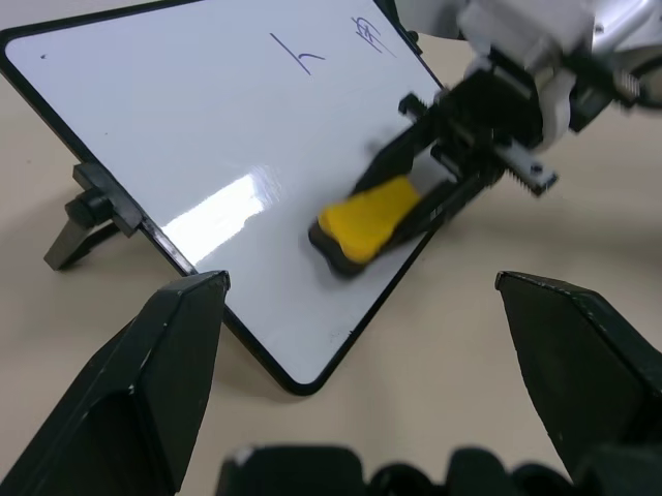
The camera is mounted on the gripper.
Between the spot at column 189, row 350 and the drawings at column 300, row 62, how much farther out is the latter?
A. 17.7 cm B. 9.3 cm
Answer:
A.
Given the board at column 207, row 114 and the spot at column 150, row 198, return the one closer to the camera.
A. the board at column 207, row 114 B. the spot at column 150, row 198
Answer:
B.
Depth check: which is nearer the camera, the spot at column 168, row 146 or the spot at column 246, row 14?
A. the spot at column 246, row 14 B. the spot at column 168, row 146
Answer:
B.
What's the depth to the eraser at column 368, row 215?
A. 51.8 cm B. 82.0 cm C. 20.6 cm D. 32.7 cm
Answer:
C.
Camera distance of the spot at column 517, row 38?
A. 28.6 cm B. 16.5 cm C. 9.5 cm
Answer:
B.
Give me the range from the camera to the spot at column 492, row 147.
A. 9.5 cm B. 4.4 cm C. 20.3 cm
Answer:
C.
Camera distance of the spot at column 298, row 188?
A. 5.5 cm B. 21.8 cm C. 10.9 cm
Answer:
B.
